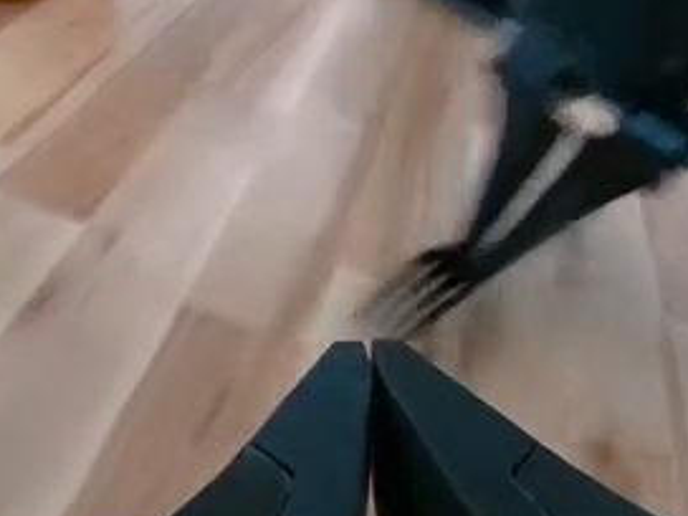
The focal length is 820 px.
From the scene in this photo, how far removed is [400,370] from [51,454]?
0.500 feet

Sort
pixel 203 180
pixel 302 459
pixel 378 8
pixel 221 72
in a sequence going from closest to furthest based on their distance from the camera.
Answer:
pixel 302 459 → pixel 203 180 → pixel 221 72 → pixel 378 8

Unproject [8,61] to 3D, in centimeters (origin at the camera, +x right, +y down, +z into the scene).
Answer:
(-14.3, -8.3, 33.9)

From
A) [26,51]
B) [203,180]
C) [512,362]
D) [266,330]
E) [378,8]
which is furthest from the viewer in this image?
[378,8]

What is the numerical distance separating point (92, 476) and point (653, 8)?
204mm

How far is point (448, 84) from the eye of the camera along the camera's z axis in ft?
1.456

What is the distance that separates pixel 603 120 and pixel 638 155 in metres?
0.017

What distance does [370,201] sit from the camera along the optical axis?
0.342m

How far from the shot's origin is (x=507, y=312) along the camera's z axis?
0.315 metres

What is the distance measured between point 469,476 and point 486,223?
0.244 meters

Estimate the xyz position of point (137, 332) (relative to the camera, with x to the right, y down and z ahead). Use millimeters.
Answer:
(-64, 23, 253)

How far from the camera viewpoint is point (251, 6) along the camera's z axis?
17.47 inches

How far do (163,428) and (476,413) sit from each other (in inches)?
6.54

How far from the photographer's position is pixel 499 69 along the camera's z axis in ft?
0.970

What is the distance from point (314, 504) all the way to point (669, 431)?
261mm

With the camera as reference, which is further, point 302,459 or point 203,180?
point 203,180

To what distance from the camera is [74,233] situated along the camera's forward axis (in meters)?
0.276

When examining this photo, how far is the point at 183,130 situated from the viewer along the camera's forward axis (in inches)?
13.38

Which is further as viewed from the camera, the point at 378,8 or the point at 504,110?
the point at 378,8

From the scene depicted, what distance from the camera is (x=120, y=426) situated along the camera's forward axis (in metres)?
0.227

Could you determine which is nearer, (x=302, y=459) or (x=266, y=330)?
(x=302, y=459)

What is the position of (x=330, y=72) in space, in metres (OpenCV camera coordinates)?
(-0.008, -0.095, 0.415)

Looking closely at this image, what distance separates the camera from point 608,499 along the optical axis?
0.216ft
